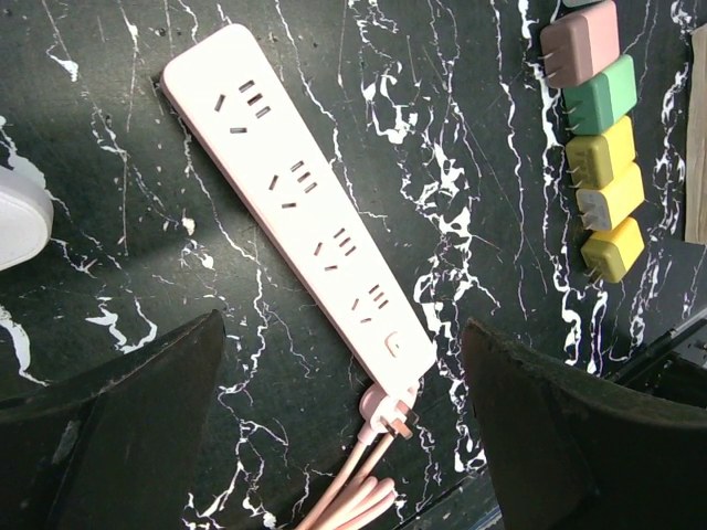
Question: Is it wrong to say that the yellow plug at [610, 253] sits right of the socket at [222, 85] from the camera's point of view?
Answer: No.

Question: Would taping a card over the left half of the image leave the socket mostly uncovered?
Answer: No.

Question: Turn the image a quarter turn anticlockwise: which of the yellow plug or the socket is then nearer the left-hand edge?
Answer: The socket.

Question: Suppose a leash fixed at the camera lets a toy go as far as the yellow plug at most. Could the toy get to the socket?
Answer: Yes.

